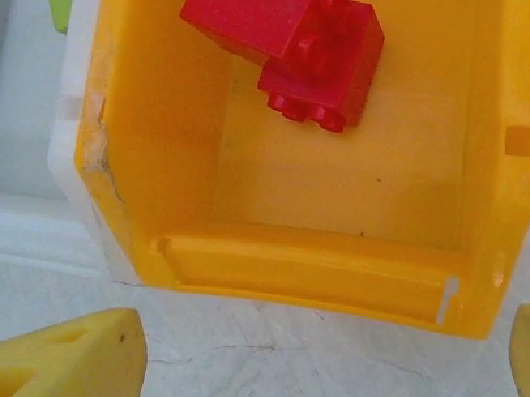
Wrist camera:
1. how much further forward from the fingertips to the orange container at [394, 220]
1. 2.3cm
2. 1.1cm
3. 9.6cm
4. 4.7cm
3. 9.6cm
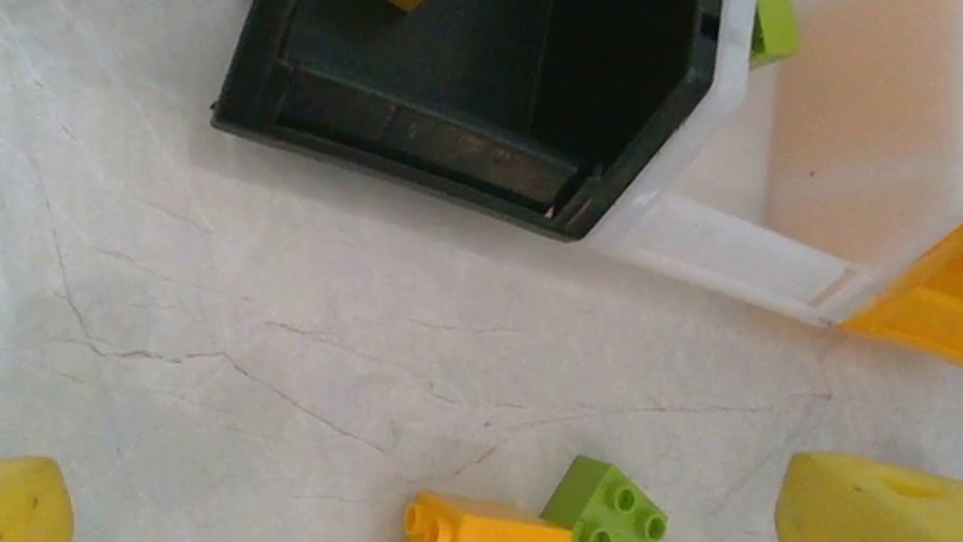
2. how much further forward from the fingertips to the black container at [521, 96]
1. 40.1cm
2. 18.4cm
2. 18.4cm
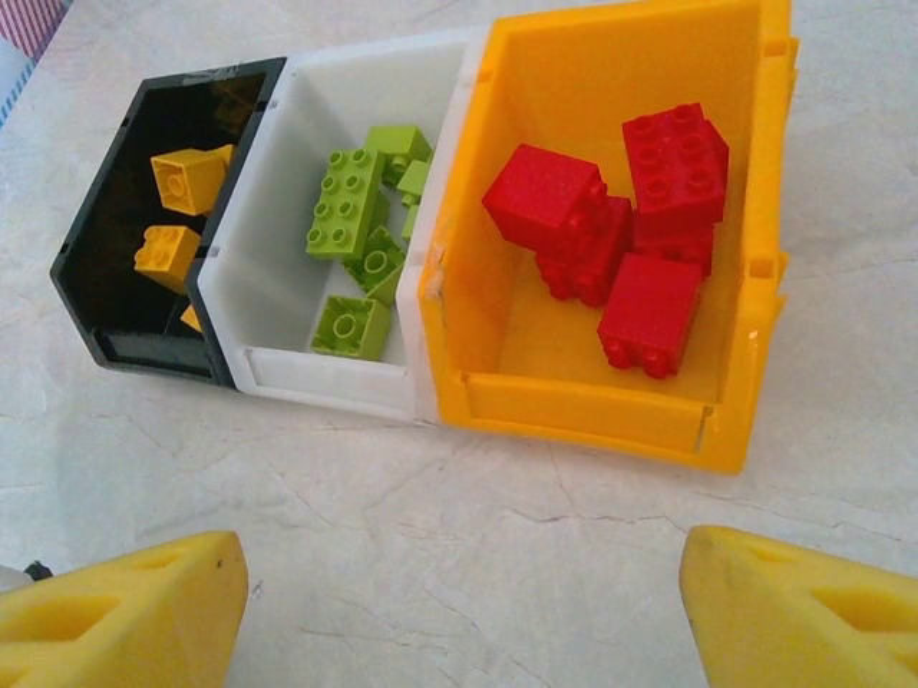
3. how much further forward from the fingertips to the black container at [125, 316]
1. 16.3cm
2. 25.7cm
2. 25.7cm
